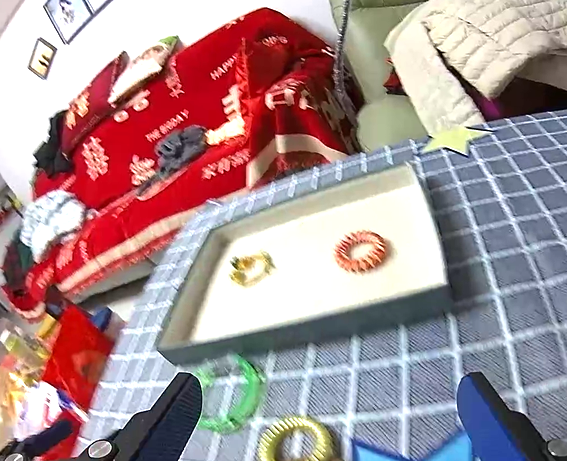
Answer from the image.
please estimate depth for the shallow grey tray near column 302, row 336 approximately 277 mm
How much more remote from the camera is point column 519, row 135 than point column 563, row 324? approximately 211 mm
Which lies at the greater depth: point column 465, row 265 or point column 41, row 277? point column 41, row 277
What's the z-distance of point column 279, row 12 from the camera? approximately 1574 mm
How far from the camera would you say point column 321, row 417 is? approximately 224 mm
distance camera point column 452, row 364 approximately 206 mm
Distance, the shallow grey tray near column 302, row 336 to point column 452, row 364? approximately 124 mm
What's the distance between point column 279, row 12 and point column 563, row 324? approximately 1876 mm
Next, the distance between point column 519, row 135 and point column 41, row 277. approximately 2494 mm
